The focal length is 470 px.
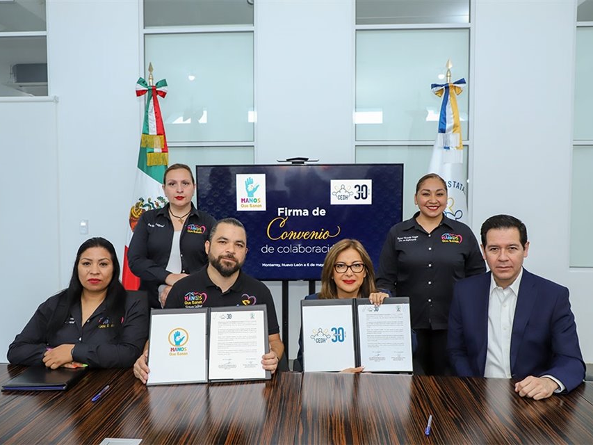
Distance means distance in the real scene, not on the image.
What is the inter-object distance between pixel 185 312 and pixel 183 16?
375 cm

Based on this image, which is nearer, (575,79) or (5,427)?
(5,427)

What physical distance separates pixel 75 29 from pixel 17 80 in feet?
2.70

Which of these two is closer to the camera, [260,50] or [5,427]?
[5,427]

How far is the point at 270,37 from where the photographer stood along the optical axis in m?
4.38

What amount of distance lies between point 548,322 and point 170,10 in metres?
4.29

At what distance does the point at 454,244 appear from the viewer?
113 inches

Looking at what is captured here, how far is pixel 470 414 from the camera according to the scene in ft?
4.80

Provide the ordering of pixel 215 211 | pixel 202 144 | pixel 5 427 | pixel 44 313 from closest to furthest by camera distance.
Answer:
pixel 5 427 < pixel 44 313 < pixel 215 211 < pixel 202 144

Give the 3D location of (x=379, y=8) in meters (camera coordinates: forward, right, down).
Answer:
(4.50, 0.80, -2.05)

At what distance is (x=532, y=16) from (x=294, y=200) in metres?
2.77

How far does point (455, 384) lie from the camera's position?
5.65 ft

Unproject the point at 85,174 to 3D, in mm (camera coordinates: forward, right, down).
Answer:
(4521, -2043, -468)

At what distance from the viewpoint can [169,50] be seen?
4590 mm

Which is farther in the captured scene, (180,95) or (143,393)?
(180,95)

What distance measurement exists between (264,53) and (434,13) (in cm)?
168

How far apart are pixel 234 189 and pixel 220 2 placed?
6.65 feet

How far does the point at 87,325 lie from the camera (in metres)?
2.12

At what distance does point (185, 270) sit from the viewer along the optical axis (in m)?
3.02

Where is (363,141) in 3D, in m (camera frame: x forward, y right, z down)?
(4.50, 0.64, -0.77)

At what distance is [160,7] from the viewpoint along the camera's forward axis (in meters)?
4.59

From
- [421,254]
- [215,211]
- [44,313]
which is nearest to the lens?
[44,313]

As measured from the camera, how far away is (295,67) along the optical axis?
4367mm
